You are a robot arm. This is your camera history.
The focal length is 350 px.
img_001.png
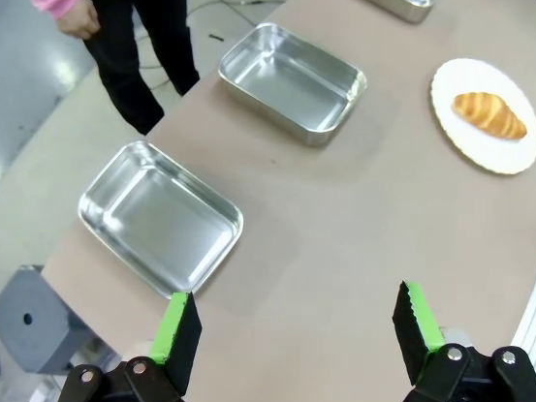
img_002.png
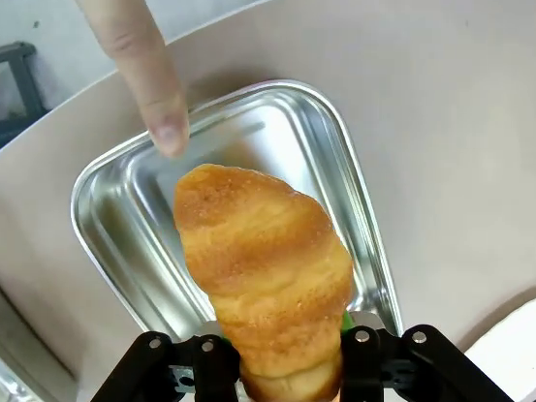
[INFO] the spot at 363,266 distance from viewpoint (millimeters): 221
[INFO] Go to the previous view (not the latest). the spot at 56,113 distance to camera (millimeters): 1510
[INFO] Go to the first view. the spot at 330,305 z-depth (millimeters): 410
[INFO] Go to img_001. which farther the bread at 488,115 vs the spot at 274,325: bread at 488,115
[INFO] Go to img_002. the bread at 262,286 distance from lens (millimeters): 96
